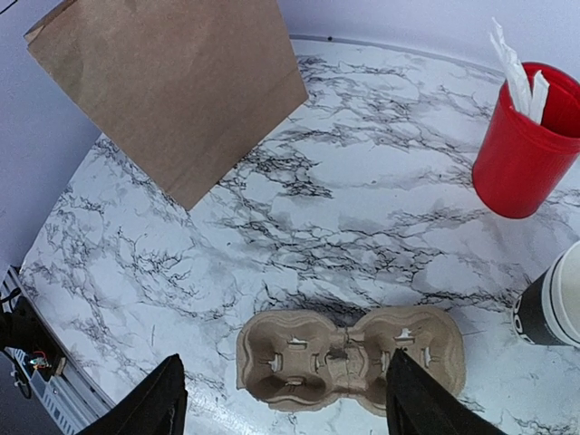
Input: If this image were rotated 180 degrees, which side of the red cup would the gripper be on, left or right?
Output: right
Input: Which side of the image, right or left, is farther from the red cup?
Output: left
